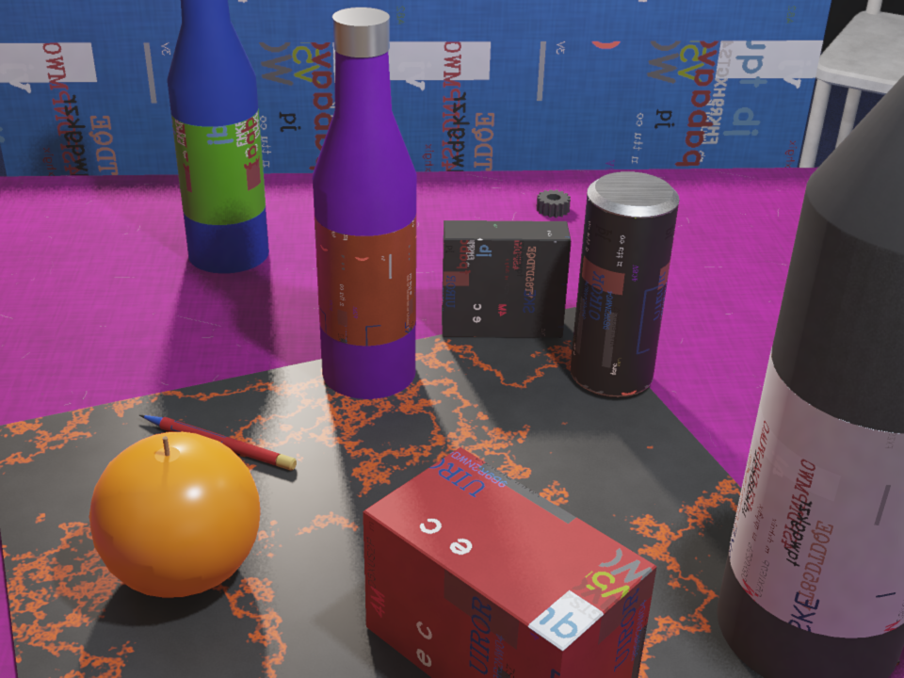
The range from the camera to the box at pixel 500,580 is 48.7 cm.
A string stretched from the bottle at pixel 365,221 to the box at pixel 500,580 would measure 24.3 cm.
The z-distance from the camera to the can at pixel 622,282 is 67.3 cm.
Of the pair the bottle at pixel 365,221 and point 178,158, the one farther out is point 178,158.
